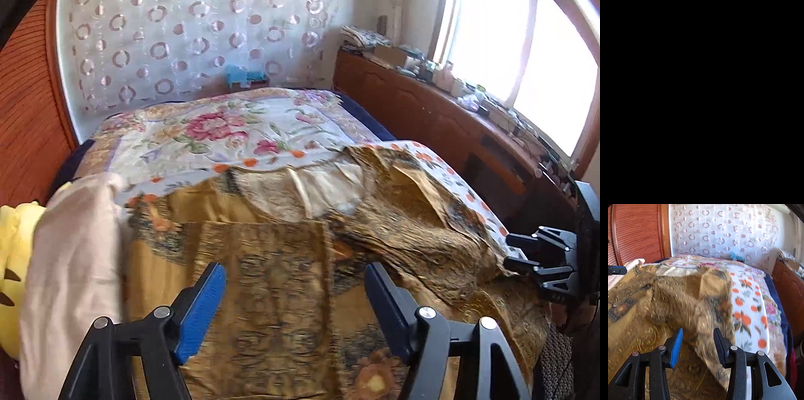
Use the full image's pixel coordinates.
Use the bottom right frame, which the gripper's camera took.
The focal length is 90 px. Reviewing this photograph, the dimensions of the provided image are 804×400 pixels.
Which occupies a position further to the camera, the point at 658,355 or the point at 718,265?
the point at 718,265

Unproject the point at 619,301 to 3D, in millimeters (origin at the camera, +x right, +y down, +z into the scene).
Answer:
(-256, -6, 195)

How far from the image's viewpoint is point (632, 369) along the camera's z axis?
0.04 meters

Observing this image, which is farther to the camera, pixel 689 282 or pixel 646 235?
pixel 646 235

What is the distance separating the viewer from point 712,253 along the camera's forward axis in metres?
1.81

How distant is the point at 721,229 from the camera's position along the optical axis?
142.7cm

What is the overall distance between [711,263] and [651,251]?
0.78 meters

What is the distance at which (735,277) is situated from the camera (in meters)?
0.31

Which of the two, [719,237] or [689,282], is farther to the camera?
[719,237]

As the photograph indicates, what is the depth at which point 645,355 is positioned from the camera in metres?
0.06

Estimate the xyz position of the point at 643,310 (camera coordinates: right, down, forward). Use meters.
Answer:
(-0.139, 0.018, 0.176)

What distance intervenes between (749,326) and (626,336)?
25.2 cm

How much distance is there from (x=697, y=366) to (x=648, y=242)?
4.122 feet

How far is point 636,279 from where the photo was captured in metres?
0.28

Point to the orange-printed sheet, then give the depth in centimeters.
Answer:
(748, 309), 20.3 centimeters

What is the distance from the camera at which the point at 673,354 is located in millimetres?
69

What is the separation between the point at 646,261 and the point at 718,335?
1188 millimetres

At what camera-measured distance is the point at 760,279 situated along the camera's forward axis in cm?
90.1
